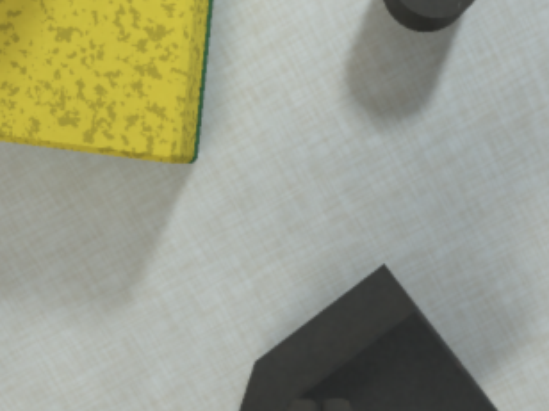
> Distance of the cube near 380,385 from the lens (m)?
Depth: 0.126 metres.
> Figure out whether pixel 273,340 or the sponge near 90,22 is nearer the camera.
It looks like the sponge near 90,22 is nearer.
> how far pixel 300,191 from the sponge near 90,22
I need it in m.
Estimated: 0.083 metres.
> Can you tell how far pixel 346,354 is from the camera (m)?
I'd say 0.128 metres.
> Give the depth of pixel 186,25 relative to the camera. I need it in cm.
Roughly 15.8 centimetres from the viewpoint.
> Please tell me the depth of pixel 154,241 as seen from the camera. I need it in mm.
It's roughly 191 millimetres from the lens.
